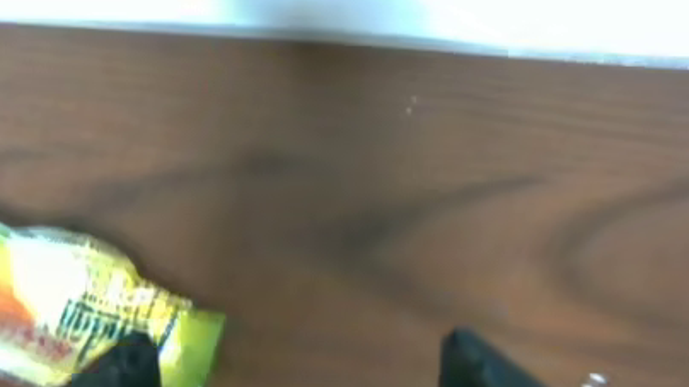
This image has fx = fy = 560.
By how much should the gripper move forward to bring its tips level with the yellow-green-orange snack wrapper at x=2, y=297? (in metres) roughly 0.08 meters
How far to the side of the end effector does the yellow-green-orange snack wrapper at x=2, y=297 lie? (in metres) left: 0.10 meters
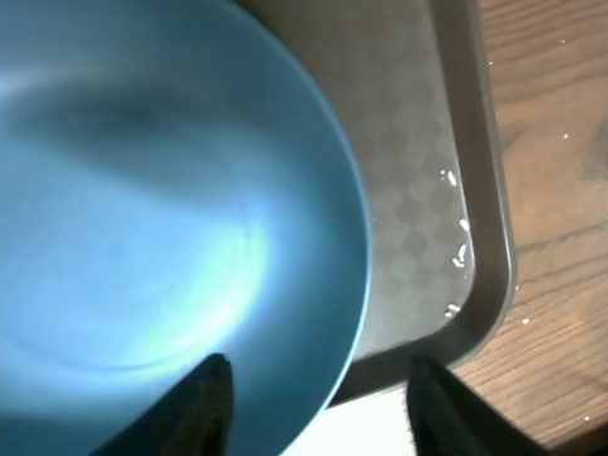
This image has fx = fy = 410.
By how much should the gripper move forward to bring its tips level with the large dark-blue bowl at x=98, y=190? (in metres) roughly 0.09 meters
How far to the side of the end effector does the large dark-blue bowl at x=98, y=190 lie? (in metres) left: 0.09 meters
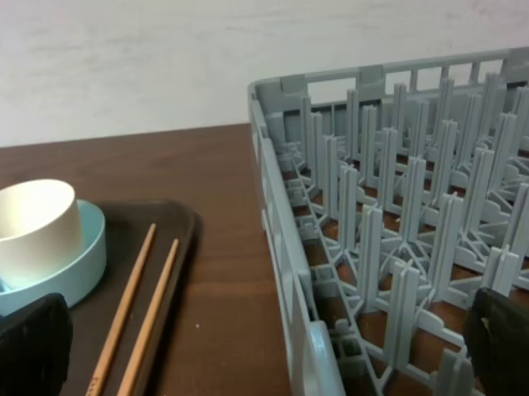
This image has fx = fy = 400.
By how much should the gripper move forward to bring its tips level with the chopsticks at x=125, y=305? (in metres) roughly 0.18 meters
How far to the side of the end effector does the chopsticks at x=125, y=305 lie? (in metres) left: 0.11 meters
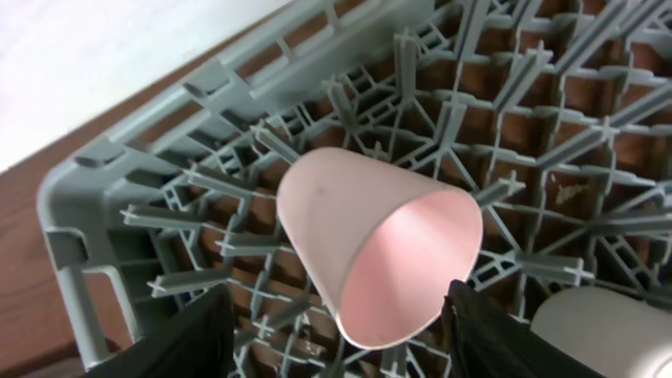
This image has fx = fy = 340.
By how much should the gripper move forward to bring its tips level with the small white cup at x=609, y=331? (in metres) roughly 0.06 meters
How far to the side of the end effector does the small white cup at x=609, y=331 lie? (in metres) right: 0.15 meters
